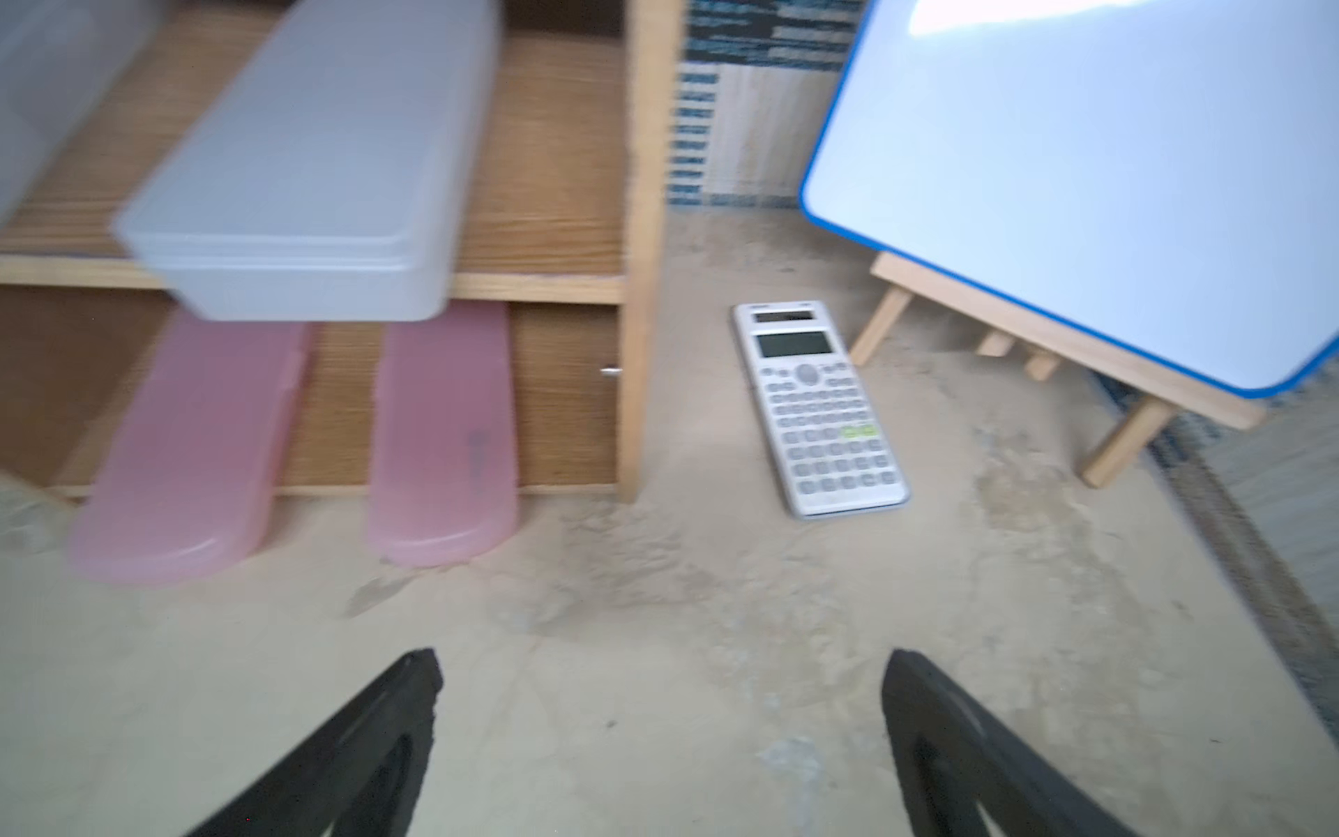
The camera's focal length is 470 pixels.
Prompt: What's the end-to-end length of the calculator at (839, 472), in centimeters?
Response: 16.9 centimetres.

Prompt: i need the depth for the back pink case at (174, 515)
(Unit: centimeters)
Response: 23.5 centimetres.

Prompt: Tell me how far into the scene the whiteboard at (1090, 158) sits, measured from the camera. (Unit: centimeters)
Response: 26.2 centimetres.

